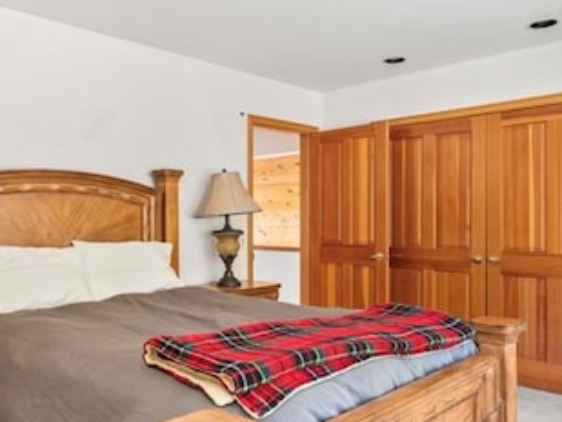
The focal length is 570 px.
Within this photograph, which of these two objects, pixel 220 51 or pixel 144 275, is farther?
pixel 220 51

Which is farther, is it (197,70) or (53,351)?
(197,70)

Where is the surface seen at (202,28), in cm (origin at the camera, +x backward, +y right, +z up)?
(-345, -48, 110)

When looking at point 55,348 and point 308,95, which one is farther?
point 308,95

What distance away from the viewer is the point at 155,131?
383 cm

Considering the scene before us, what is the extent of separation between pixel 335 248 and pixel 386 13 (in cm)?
223

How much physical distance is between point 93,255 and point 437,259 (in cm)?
261

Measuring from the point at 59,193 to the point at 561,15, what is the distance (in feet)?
9.99

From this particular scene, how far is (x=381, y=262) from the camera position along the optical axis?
4666 mm

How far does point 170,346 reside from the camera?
1598mm

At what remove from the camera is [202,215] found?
13.0 ft

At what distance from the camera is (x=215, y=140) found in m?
4.26

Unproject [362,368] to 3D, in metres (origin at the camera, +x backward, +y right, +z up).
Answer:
(-1.68, 0.23, -0.46)

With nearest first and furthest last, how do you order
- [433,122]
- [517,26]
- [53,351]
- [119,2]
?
[53,351] → [119,2] → [517,26] → [433,122]

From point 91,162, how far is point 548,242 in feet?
9.87

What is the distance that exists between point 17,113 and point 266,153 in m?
3.98

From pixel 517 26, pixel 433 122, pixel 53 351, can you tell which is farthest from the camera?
pixel 433 122

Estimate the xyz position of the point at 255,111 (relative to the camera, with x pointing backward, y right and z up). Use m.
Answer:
(-4.60, -0.22, 0.79)

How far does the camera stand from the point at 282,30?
352cm

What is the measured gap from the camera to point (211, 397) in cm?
139

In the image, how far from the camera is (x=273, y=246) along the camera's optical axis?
6.45 meters

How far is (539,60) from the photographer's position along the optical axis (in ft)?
13.1

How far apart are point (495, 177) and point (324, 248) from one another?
157 centimetres
